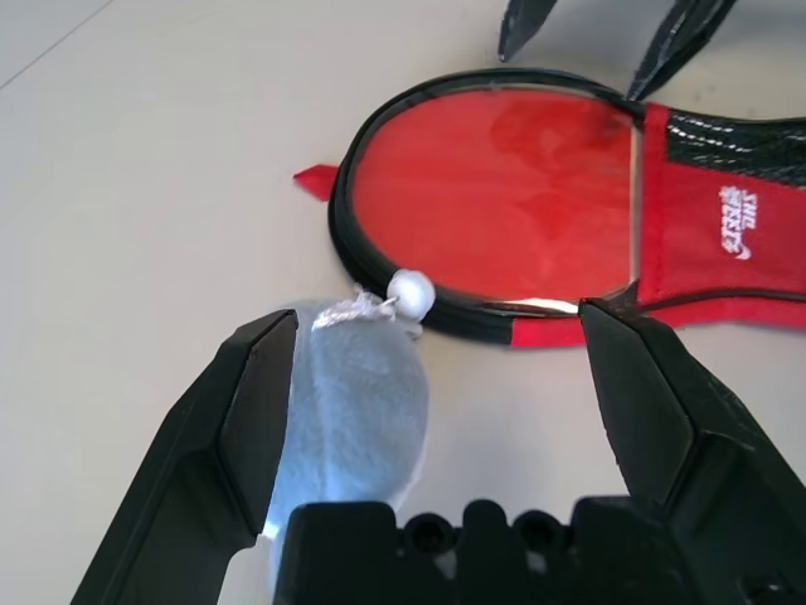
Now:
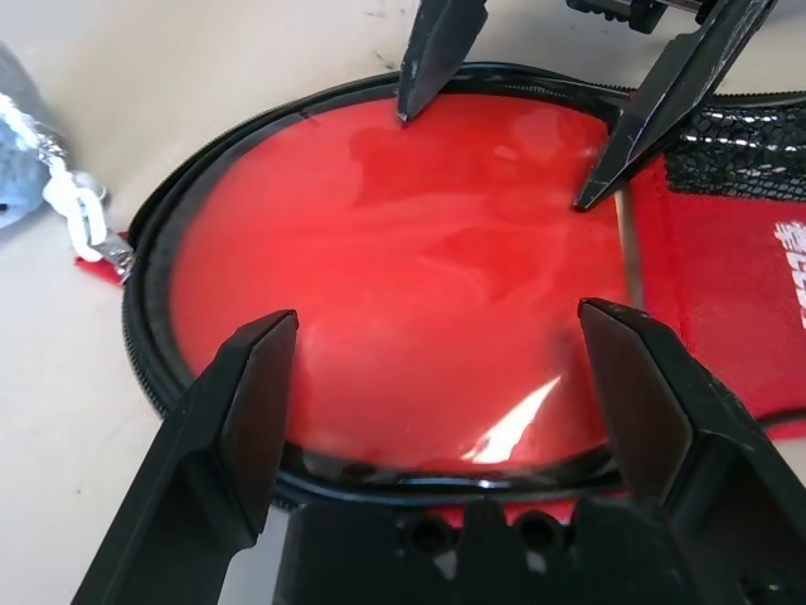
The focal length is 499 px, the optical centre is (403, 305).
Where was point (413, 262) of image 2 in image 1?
[504, 208]
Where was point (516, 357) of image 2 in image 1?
[562, 266]
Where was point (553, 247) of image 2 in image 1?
[594, 208]
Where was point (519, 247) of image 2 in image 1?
[572, 206]
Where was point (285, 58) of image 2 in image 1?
[422, 70]
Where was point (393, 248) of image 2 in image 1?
[491, 200]
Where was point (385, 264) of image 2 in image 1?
[486, 208]
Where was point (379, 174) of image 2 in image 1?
[485, 154]
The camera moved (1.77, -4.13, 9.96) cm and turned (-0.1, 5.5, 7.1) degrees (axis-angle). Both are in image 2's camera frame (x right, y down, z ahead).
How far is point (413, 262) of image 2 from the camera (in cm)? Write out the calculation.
Match in image 1: (504, 208)
Lens distortion: small
Without the rotation = (504, 208) rotated by (0.1, -5.5, -7.1) degrees = (443, 200)
Shift in y = 200 - 262 = -62 px
Pixels from centre = 200 - 305 = -105 px
Depth = (focal length * move down - pixels from centre * move ahead) / shift = (499 * (-4.13) - (-105) * 9.96) / (-62) = (-2060.87 - (-1045.8)) / (-62) = -1015.07 / (-62) = 16.4 cm
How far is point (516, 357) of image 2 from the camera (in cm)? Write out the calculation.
Match in image 1: (562, 266)
Lens distortion: small
Without the rotation = (562, 266) rotated by (0.1, -5.5, -7.1) degrees = (505, 250)
Shift in y = 250 - 357 = -107 px
Pixels from centre = 250 - 305 = -55 px
Depth = (focal length * move down - pixels from centre * move ahead) / shift = (499 * (-4.13) - (-55) * 9.96) / (-107) = (-2060.87 - (-547.8)) / (-107) = -1513.07 / (-107) = 14.1 cm
